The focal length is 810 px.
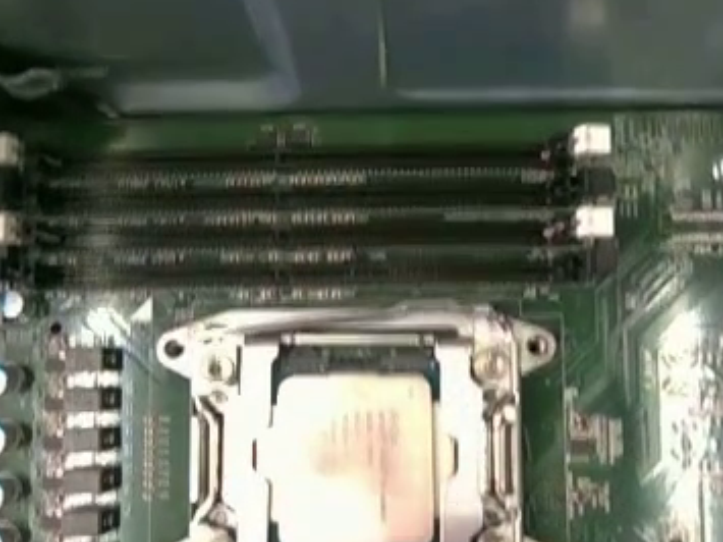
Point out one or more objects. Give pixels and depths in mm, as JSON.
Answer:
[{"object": "cpu cover", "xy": [210, 428], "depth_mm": 205}, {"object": "green board", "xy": [717, 410], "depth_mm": 203}]

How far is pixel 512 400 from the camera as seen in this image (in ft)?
0.657

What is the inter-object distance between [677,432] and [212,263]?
5.03 inches

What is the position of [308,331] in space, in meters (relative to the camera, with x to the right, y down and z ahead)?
(-0.013, 0.016, 0.207)

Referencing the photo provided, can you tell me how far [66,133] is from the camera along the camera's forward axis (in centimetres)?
21.9

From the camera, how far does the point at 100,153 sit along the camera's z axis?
0.218m

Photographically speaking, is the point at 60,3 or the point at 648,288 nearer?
the point at 60,3

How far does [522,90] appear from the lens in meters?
0.208

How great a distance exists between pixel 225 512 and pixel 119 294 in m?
0.063

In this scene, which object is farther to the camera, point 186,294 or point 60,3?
point 186,294

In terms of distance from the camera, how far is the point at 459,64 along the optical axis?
193 mm

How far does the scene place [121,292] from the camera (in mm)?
214

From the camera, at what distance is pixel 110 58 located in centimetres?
19.5

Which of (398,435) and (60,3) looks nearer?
(60,3)

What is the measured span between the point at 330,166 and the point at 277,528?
9.4 centimetres

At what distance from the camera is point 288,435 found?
199 millimetres

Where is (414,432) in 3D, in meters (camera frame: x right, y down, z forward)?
(0.013, 0.040, 0.198)

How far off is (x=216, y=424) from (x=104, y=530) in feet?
0.129
